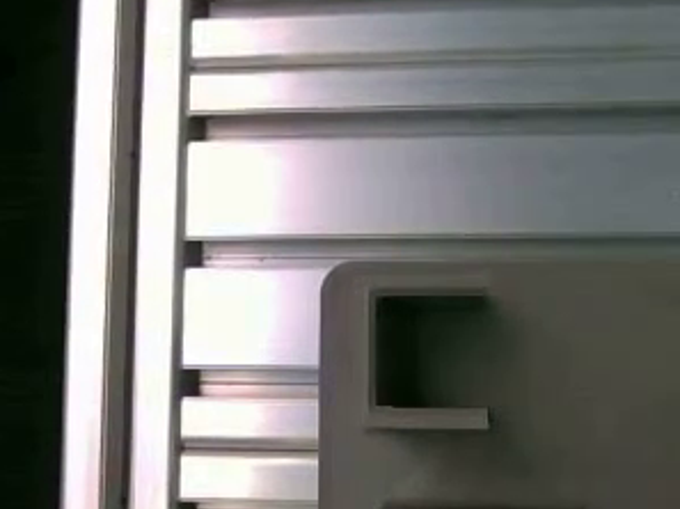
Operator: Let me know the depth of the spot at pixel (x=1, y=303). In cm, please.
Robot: 120.3 cm
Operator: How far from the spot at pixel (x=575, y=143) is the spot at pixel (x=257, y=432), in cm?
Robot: 13.0 cm
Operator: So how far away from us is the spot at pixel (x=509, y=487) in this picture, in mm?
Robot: 262 mm
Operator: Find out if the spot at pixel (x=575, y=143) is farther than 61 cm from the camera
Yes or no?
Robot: no
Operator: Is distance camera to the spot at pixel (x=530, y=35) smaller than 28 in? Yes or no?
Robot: yes
